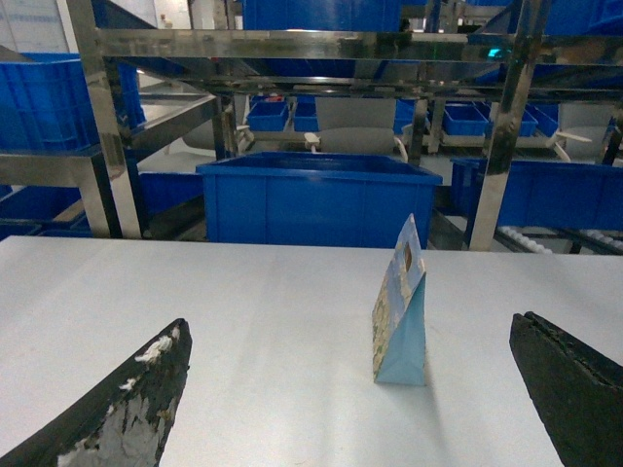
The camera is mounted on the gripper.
Prompt: fingertips to the flower gift bag at (400,308) under 76 centimeters? True or false?
Response: True

